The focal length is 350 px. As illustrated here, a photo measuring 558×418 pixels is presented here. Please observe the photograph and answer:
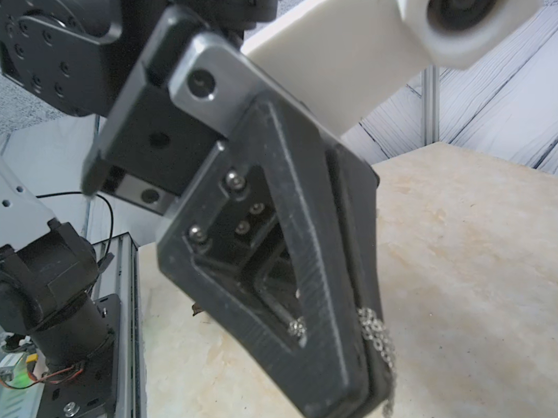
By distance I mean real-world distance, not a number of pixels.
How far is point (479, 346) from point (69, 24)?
0.369 metres

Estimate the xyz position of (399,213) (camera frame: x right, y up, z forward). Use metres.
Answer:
(0.196, -0.008, 0.537)

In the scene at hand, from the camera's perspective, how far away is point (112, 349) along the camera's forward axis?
16.36 inches

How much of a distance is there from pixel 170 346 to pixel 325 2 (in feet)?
1.304

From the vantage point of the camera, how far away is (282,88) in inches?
4.29

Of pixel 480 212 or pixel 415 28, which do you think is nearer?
pixel 415 28

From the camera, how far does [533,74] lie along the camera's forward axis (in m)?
0.564

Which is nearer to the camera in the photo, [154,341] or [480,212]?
[154,341]

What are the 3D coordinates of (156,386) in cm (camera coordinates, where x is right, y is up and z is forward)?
(-12.2, -17.1, 37.1)

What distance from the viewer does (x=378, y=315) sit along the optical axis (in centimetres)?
8.5

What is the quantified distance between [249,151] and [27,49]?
0.524 feet

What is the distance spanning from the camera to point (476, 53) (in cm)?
10.3

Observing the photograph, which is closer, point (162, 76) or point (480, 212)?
point (162, 76)

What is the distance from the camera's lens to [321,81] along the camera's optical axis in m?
0.113

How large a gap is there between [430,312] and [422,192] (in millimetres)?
277

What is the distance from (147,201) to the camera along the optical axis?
128 millimetres

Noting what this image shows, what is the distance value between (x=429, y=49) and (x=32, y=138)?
0.726 meters

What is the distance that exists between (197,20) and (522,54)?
68.5 centimetres

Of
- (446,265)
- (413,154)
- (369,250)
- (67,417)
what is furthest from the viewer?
(413,154)

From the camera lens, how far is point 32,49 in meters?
0.197

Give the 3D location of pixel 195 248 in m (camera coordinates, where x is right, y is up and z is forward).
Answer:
(-0.025, -0.012, 0.113)

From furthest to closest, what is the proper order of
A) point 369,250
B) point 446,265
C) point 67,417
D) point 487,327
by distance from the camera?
point 446,265
point 67,417
point 487,327
point 369,250

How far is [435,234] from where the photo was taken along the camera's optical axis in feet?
1.529
